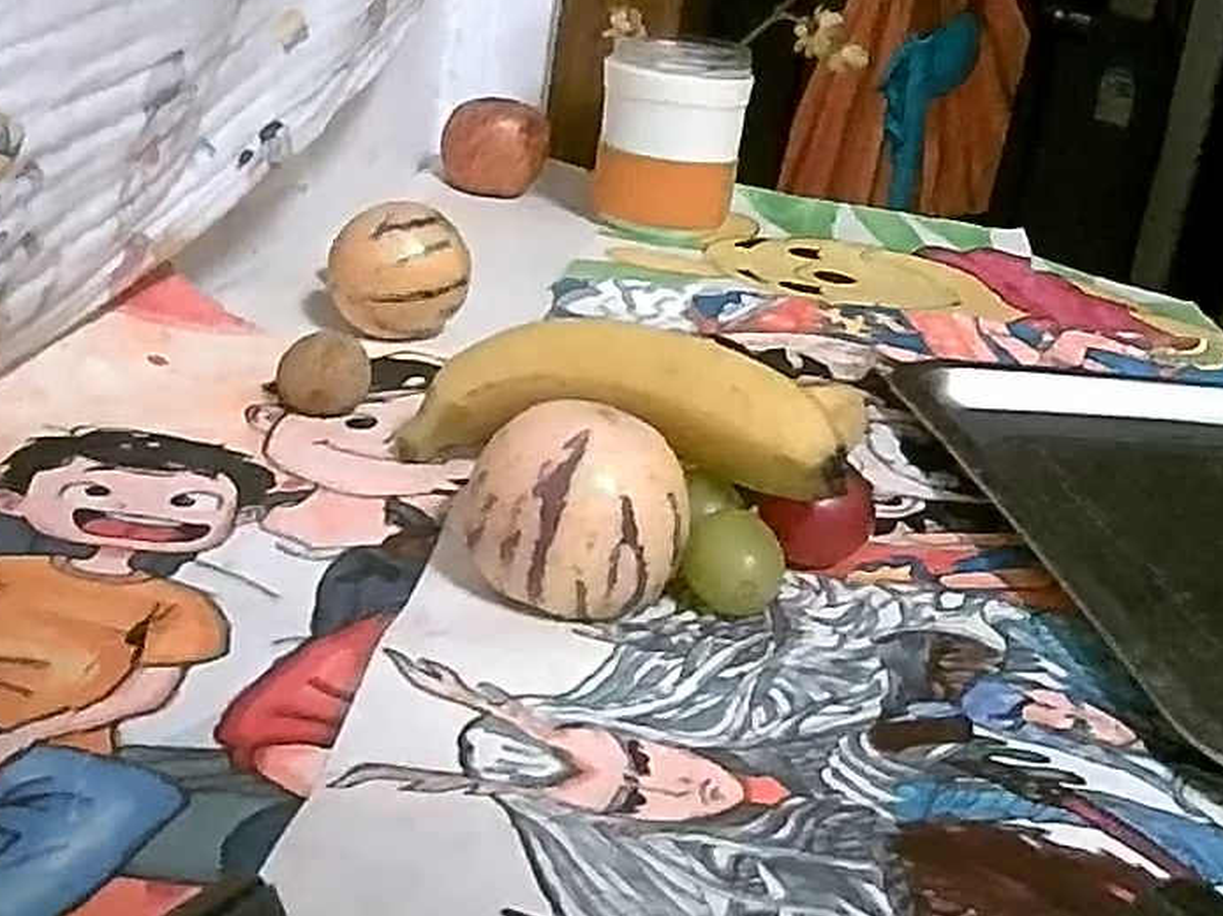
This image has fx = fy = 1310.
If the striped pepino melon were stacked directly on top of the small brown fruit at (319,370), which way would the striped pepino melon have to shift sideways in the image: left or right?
left
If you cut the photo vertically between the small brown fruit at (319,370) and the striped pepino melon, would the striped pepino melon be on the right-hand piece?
yes
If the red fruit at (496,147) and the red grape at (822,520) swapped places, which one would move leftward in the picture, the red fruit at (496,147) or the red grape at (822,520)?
the red grape
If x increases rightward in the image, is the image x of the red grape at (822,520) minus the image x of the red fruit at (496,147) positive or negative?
positive
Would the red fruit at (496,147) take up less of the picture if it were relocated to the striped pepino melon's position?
no
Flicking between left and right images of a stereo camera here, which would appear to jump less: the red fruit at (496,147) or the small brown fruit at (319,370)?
the red fruit
